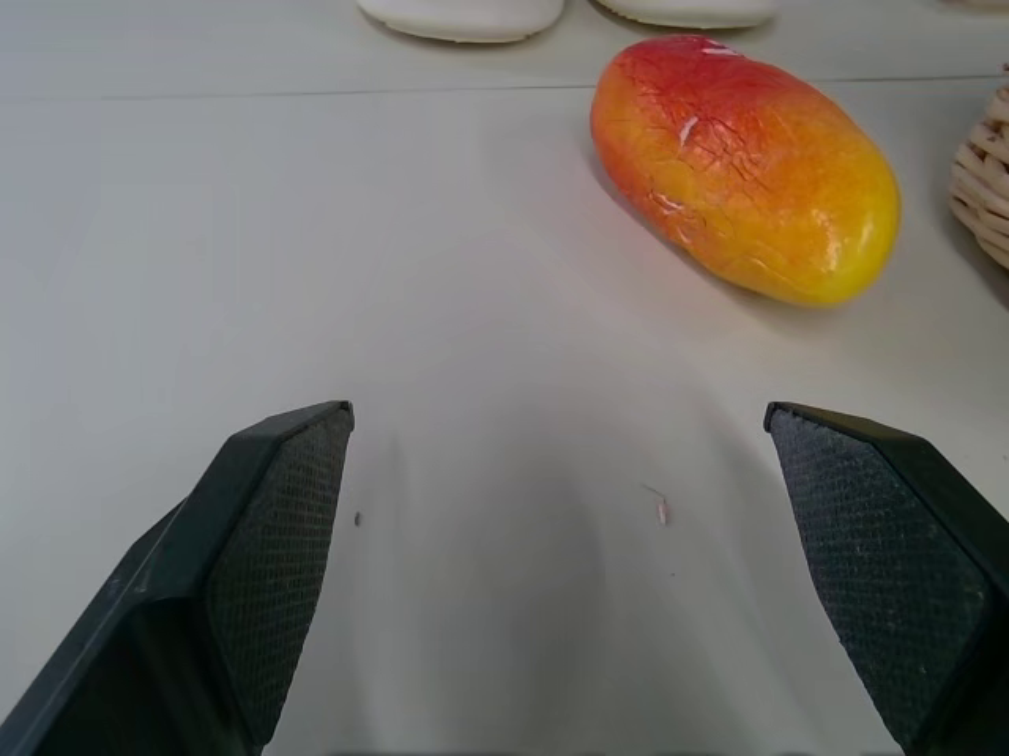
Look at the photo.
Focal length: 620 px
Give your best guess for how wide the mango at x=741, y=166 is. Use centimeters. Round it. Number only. 6
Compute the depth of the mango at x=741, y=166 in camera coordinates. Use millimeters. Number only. 157
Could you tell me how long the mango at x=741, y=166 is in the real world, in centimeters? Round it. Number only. 9
